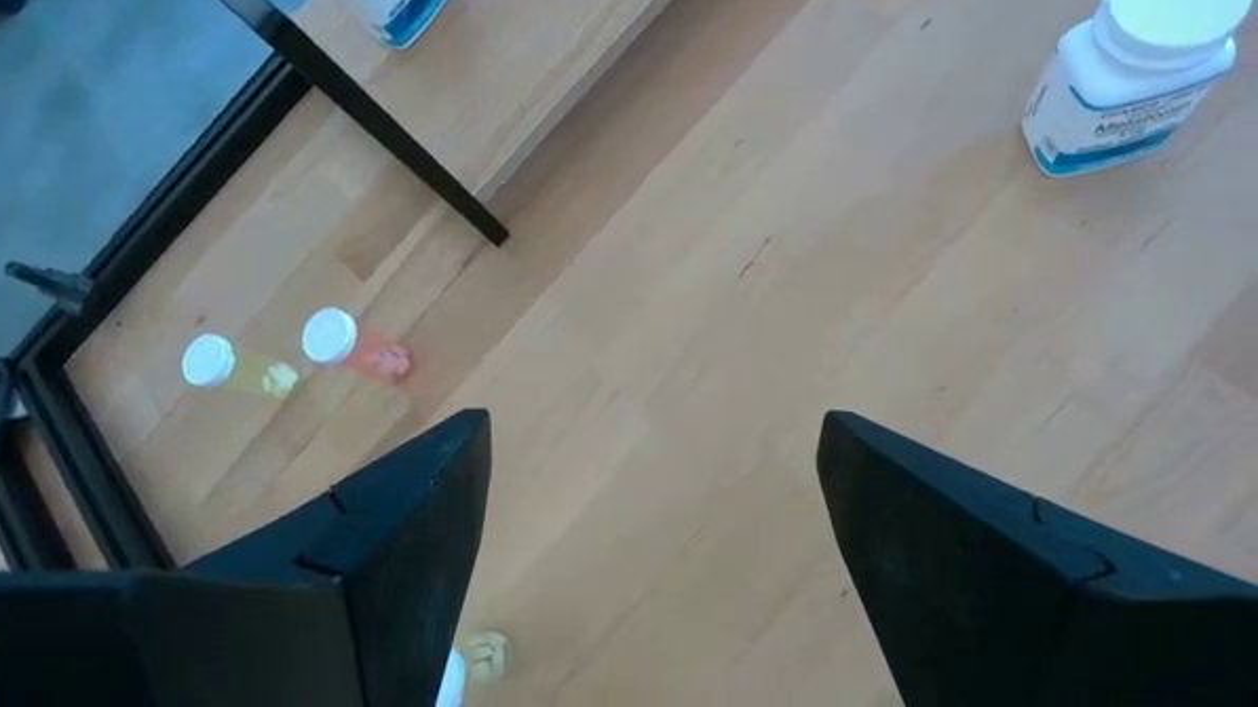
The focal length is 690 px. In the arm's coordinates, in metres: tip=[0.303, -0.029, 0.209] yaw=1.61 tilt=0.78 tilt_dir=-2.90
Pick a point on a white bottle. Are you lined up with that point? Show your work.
White bottle: pixel (1130, 64)
Spot straight below the gripper: (708, 565)
Gap right in the picture ≈ 0.164 m
Gap up in the picture ≈ 0.157 m
Picture right, in the arm's axes = (cos(yaw), sin(yaw)) = (cos(1.61), sin(1.61)) = (-0.039, 0.999)
Picture up, in the arm's axes = (-sin(yaw), cos(yaw)) = (-0.999, -0.039)
Move = gap right * picture right + gap up * picture up = 0.164 * (-0.039, 0.999) + 0.157 * (-0.999, -0.039) = (-0.163, 0.158) m
Goal = tip + move = (0.303, -0.029) + (-0.163, 0.158) = (0.140, 0.129) m
Length of the move = sqrt((-0.163)^2 + 0.158^2) = 0.227 m
Lined up (within 0.02 m)? 0.227 >= 0.02, so no
